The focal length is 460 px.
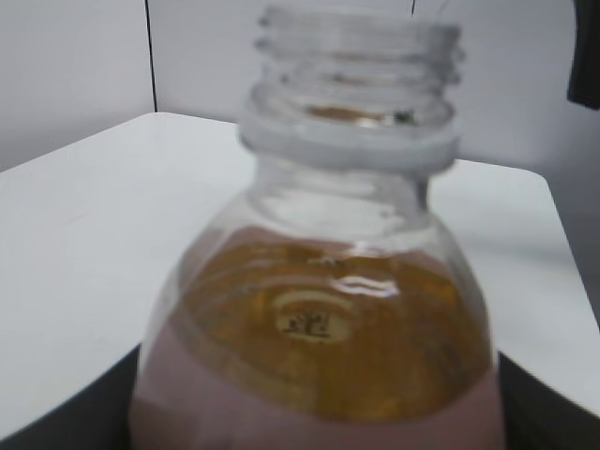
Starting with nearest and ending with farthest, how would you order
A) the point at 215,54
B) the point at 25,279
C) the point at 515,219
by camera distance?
1. the point at 25,279
2. the point at 515,219
3. the point at 215,54

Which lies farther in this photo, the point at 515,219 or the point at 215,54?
the point at 215,54

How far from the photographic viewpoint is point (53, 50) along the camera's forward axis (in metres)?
0.41

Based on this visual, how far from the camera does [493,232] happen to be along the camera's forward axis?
31.1cm

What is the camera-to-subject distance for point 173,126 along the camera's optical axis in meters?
0.46

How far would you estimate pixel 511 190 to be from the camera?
373 mm

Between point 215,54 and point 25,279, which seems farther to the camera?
point 215,54

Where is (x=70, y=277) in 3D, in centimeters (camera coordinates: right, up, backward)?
(-12.1, -3.5, -24.5)

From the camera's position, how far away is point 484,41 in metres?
0.38

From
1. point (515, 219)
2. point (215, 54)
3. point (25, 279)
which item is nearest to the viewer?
point (25, 279)

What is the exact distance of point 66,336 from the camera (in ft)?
0.69

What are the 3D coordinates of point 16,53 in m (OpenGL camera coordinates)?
(-0.235, 0.130, -0.383)

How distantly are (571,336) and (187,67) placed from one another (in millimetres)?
411

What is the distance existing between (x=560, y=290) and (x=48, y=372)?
0.852ft

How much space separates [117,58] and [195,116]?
0.09m

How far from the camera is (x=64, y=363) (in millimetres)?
197

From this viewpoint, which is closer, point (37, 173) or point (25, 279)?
point (25, 279)

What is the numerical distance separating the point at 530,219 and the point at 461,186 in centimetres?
6.0

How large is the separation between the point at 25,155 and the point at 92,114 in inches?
2.94

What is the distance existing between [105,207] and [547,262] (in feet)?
0.94

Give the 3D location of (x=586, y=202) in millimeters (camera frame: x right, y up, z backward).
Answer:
(247, 8, -403)

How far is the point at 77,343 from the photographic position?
0.677 feet

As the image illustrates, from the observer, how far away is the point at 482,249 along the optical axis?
291mm
